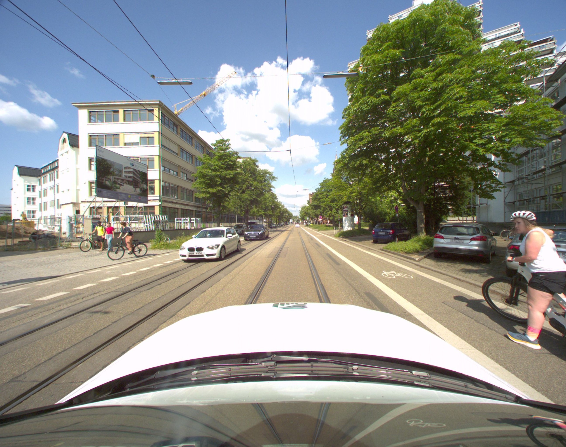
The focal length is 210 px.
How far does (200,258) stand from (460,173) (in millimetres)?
17462

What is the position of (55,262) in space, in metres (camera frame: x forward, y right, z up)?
(9.41, -10.28, -1.77)

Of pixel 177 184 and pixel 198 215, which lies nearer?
pixel 177 184

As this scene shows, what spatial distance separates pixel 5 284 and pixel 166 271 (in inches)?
164

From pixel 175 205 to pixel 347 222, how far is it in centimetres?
3040

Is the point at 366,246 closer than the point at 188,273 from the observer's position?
No

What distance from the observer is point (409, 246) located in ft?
34.1

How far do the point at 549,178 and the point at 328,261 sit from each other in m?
21.1

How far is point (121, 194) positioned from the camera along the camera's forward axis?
53.8 ft

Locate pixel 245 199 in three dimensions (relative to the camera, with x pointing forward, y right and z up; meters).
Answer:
(33.76, -6.62, 3.53)

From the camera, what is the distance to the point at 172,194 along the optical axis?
43119 mm

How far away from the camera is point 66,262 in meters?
9.51

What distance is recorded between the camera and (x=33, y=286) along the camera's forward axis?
5.70 metres

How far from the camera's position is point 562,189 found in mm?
14991

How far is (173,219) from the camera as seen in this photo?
38502 millimetres

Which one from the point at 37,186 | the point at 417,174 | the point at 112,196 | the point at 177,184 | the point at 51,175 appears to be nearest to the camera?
the point at 417,174

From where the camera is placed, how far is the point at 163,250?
14.0 metres

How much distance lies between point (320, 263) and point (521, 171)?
2676 centimetres

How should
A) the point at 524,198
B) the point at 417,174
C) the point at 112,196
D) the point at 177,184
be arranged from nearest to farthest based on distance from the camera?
the point at 417,174 < the point at 112,196 < the point at 524,198 < the point at 177,184

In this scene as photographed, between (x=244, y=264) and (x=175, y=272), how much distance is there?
2297 mm

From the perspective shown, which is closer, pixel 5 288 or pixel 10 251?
pixel 5 288

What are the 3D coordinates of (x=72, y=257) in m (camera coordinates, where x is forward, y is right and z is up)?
(10.60, -10.76, -1.75)

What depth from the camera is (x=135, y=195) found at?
17753 millimetres
